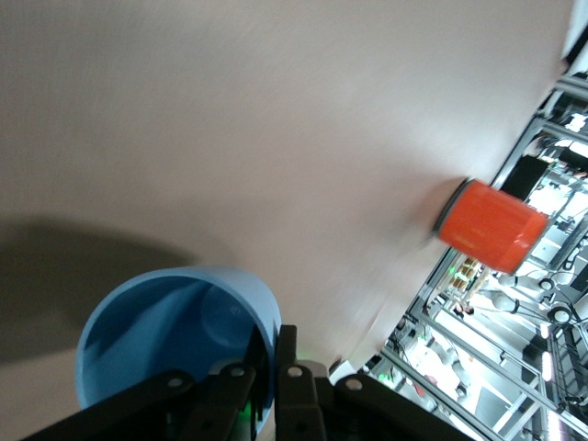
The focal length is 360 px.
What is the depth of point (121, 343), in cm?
15.8
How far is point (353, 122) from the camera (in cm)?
29.6
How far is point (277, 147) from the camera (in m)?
0.238
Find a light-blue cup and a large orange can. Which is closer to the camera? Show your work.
Light-blue cup: at (185, 319), depth ≈ 21.0 cm
Large orange can: at (484, 222), depth ≈ 71.5 cm
Comparison: 21.0 < 71.5
Closer: light-blue cup
